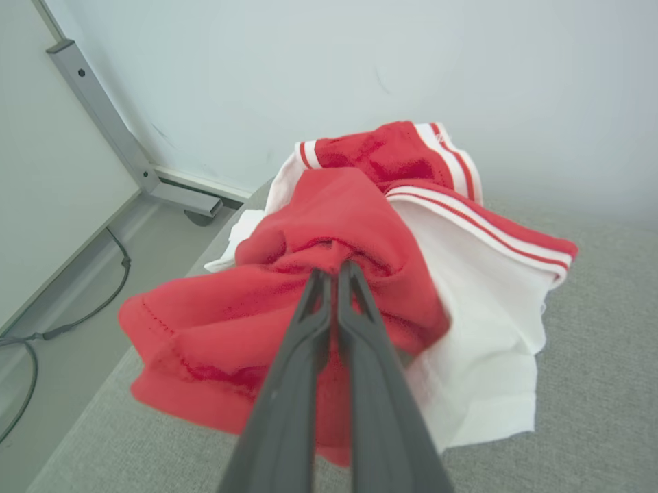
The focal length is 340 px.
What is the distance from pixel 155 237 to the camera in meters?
0.76

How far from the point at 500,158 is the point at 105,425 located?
18.02 inches

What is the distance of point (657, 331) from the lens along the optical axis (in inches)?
7.88

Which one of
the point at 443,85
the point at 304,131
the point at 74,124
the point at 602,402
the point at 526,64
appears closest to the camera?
the point at 602,402

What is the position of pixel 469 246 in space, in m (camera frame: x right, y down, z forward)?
(0.057, 0.000, 0.136)

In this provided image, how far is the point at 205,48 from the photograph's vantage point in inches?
18.12

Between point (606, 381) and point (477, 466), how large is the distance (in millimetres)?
91

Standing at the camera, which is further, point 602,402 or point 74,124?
point 74,124

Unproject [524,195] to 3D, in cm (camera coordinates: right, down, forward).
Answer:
(25.2, -6.6, 42.7)

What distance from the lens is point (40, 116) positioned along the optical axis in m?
0.51

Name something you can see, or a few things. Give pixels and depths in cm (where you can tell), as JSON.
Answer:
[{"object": "metal-framed panel", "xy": [100, 109], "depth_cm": 57.7}, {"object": "dark cable", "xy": [17, 343]}, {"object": "garment", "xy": [319, 205]}]

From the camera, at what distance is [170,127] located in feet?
2.08

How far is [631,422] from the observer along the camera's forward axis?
0.559ft

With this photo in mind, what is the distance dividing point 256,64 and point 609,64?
397 millimetres

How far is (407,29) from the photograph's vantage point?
1.117 ft

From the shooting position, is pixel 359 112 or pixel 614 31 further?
pixel 359 112

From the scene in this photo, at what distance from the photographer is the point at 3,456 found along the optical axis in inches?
20.08

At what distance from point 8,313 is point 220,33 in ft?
1.86
